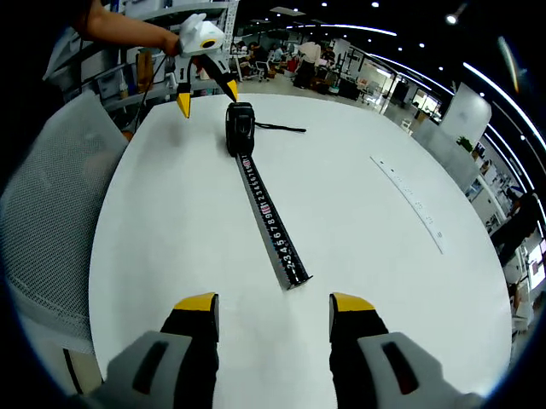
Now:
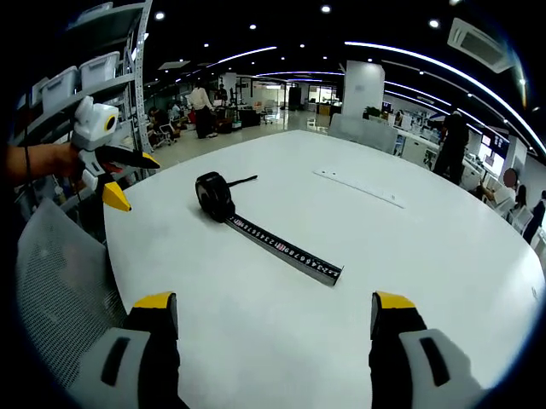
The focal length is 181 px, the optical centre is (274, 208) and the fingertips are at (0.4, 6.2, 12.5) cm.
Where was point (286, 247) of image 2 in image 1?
[270, 212]
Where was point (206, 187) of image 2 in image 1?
[230, 114]
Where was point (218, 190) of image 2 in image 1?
[244, 122]
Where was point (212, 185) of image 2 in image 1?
[237, 113]
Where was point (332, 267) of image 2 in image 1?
[300, 266]
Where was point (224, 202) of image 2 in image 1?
[245, 136]
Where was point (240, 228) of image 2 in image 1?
[243, 169]
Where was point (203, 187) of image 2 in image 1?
[228, 114]
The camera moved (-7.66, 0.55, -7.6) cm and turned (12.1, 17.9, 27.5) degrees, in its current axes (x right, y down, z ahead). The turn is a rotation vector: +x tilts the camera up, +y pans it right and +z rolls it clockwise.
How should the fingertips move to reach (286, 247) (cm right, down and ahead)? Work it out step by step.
Match in image 1: (270, 212)
Lens distortion: small
Without the rotation = (270, 212) rotated by (-12.1, -17.9, -27.5) degrees = (224, 267)
Shift in x = 224 − 286 = -62 px
Pixels from centre = 224 − 274 = -50 px
Depth = (focal length × move right − pixels from centre × move ahead) ÷ shift = (181 × (-7.66) − (-50) × (-7.6)) ÷ (-62) = (-1386.46 − 380) ÷ (-62) = -1766.46 ÷ (-62) = 28.5 cm
Right of the camera = (x − centre x) × depth ÷ focal length = (286 − 274) × 28.5 ÷ 181 = 1.9 cm
Down from the camera = (y − centre y) × depth ÷ focal length = (247 − 208) × 28.5 ÷ 181 = 6.1 cm
Offset = (right, down, depth) − fingertips = (1.9, 6.1, 28.5) − (0.4, 6.2, 12.5) = (1.5, -0.1, 16.0) cm
Between the fingers? no
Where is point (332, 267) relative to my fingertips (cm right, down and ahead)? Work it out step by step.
Match in image 1: (300, 266)
Lens distortion: small
Without the rotation = (300, 266) rotated by (-12.1, -17.9, -27.5) degrees = (280, 302)
Shift in x = 280 − 332 = -52 px
Pixels from centre = 280 − 274 = 6 px
Depth = (focal length × move right − pixels from centre × move ahead) ÷ shift = (181 × (-7.66) − 6 × (-7.6)) ÷ (-52) = (-1386.46 − (-45.6)) ÷ (-52) = -1340.86 ÷ (-52) = 25.8 cm
Right of the camera ≈ 8.9 cm
Down from the camera ≈ 9.0 cm
Offset = (right, down, depth) − fingertips = (8.9, 9.0, 25.8) − (0.4, 6.2, 12.5) = (8.5, 2.8, 13.3) cm
Between the fingers? no
